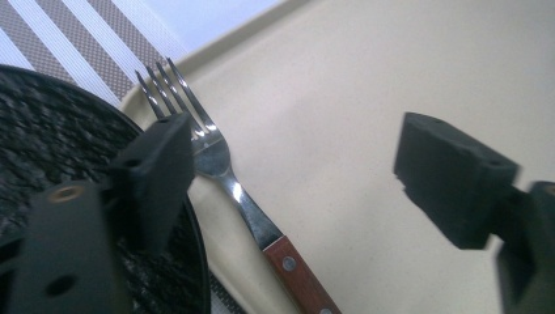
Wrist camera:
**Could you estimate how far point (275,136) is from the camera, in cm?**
15.9 cm

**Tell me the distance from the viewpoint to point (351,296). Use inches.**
5.3 in

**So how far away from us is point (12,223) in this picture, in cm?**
11.5 cm

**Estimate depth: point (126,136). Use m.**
0.124 m

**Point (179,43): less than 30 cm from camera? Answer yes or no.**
yes

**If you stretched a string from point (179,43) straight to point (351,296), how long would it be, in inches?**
6.7 in

